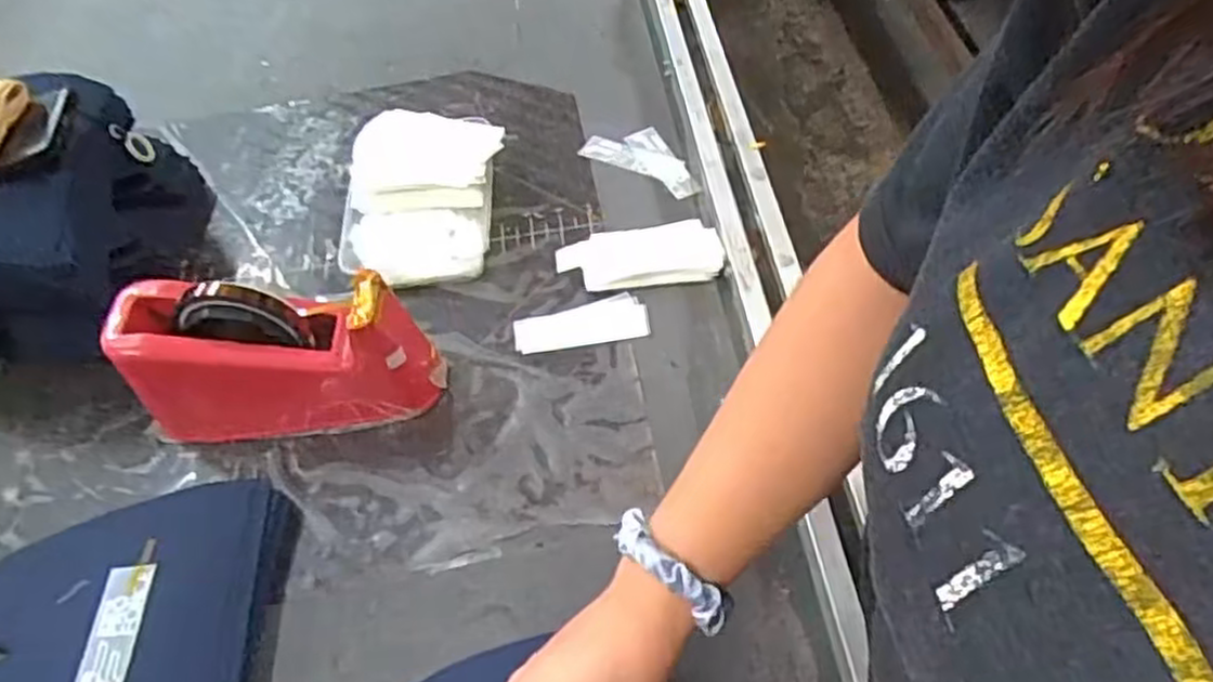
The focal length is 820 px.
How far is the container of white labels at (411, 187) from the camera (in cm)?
69.2
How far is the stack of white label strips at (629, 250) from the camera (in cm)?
65.9
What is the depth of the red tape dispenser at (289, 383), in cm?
56.7
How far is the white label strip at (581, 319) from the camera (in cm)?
62.8
